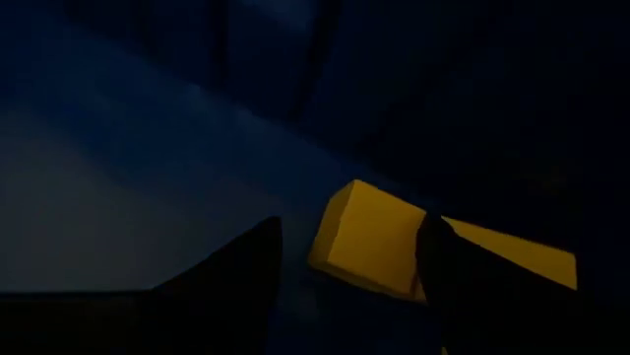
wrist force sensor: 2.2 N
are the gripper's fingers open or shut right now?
they're open
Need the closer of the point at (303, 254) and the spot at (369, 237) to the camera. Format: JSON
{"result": "spot at (369, 237)"}
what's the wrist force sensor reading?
the wrist force sensor reads 2.2 N.
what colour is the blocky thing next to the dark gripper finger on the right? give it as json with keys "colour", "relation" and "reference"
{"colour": "yellow", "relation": "next to", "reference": "right gripper finger"}
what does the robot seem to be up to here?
it looks like it's reaching in to pick up something blocky.
